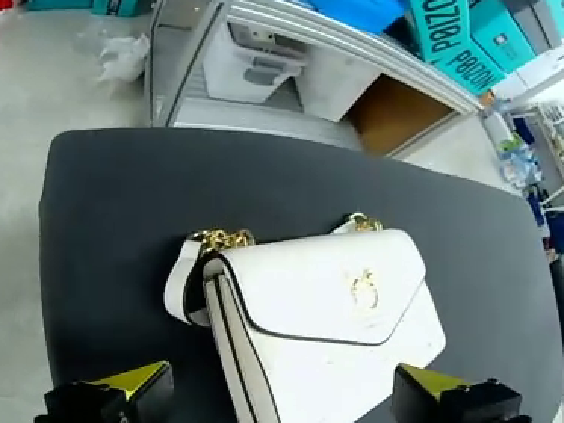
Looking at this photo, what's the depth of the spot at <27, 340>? 60.1 cm
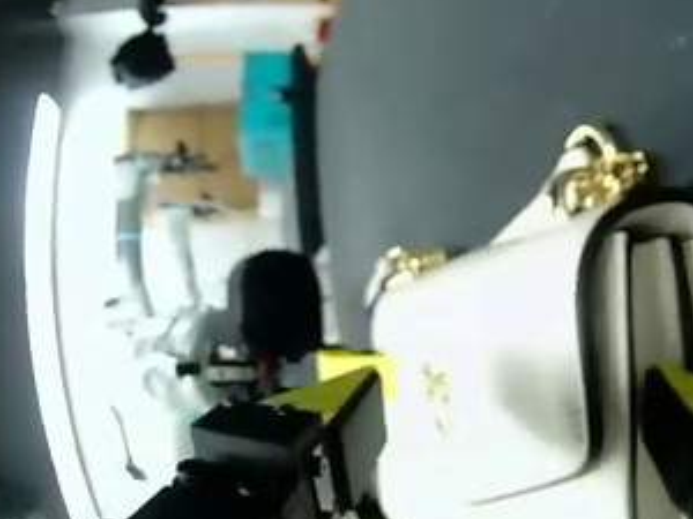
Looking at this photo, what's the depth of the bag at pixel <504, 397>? 11.9 cm
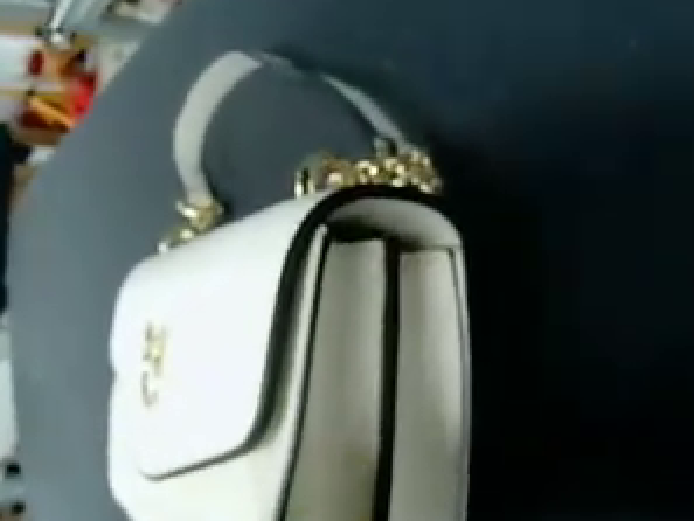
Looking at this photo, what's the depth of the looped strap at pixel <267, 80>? 24.7 cm
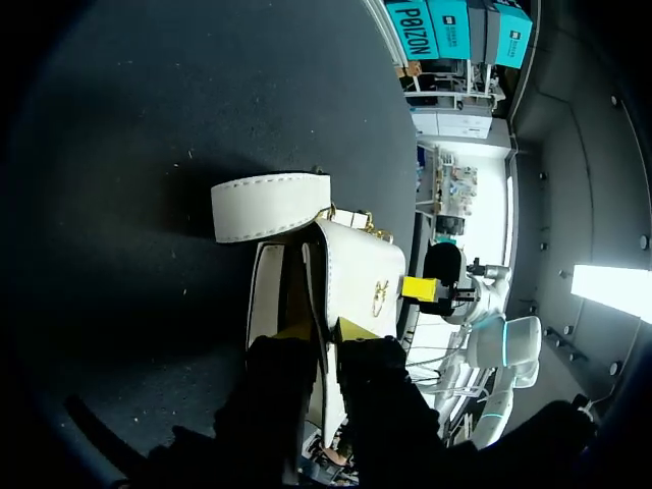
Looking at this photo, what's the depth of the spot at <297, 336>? 8.6 cm
